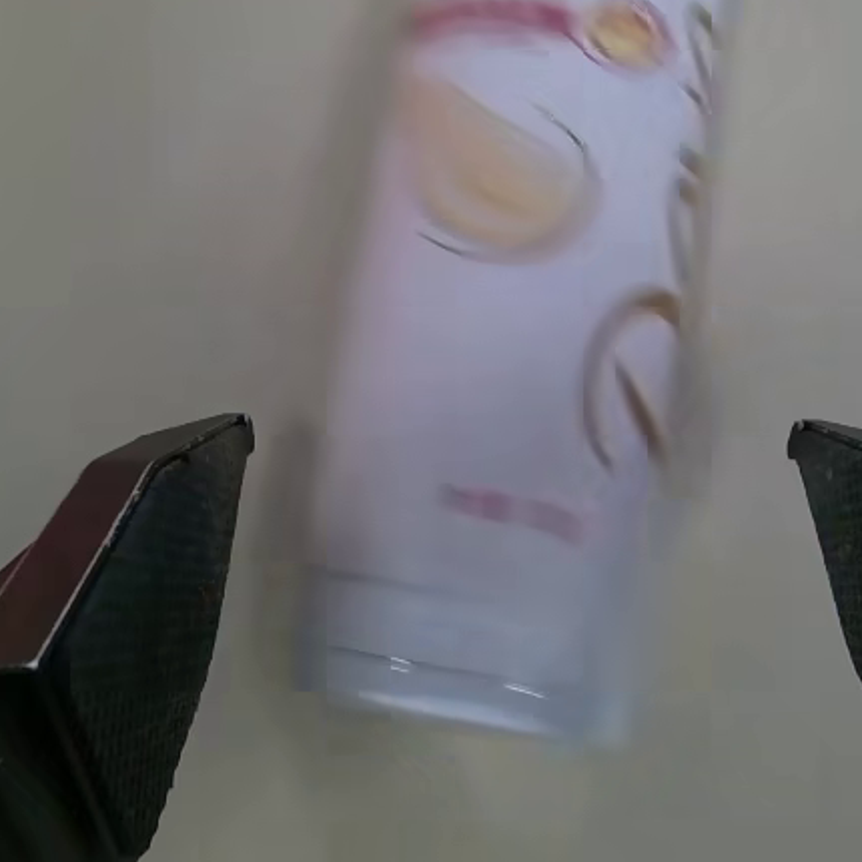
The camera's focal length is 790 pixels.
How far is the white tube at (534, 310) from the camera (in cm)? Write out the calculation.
Real size ≈ 4.6 cm
Opposite edges: (355, 281), (680, 335)
Apparent size = √((680 - 355)² + (335 - 281)²) = 329 px
Depth = focal length · real size / apparent size = 790 · 4.6 / 329 = 11.0 cm
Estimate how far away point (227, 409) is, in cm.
11.0
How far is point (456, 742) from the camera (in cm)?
10.3
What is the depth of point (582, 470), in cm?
10.3
